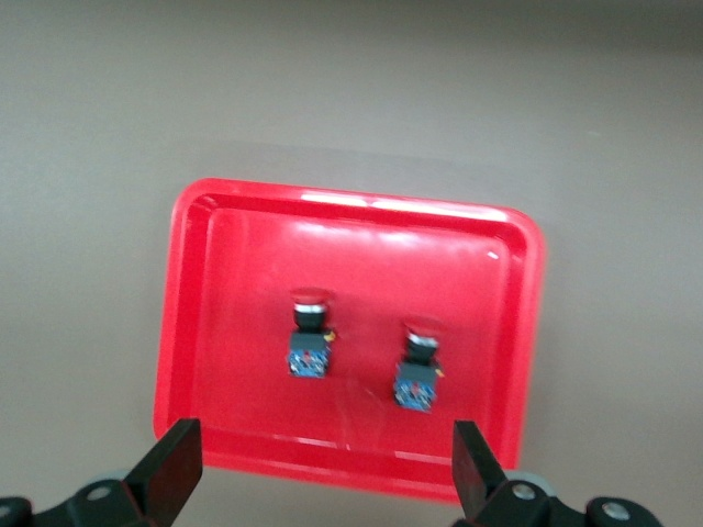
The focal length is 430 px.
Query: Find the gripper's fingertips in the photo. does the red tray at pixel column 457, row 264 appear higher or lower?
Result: Higher.
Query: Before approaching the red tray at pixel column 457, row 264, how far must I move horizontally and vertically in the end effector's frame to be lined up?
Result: Right 104mm / up 46mm.
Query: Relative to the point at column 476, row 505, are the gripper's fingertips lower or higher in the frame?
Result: Higher.
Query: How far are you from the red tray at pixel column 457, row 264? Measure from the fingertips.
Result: Approximately 259mm.
